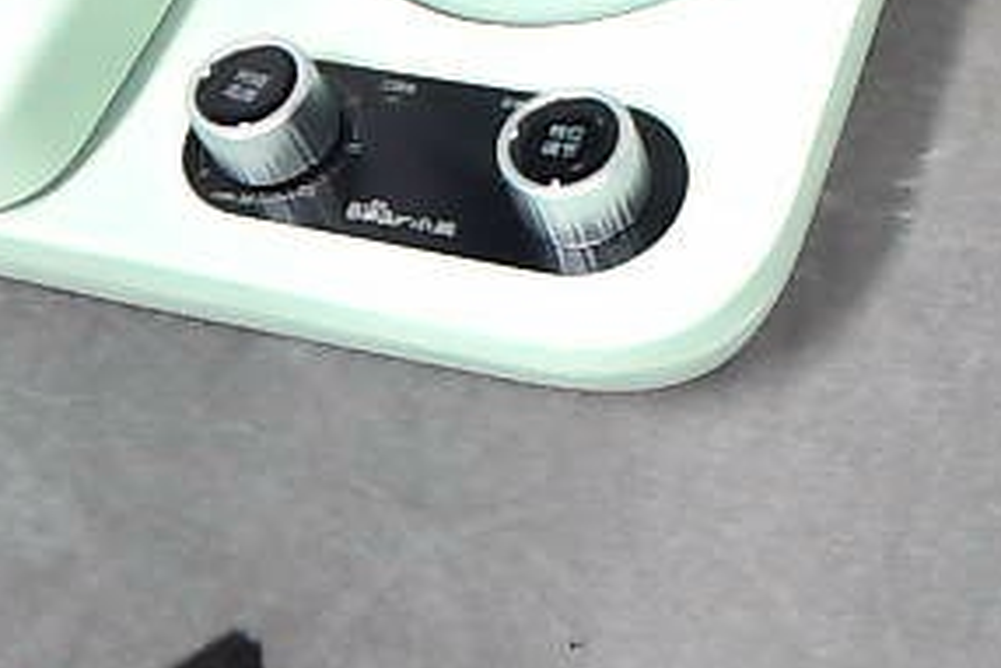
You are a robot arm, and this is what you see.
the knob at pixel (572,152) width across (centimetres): 3.5
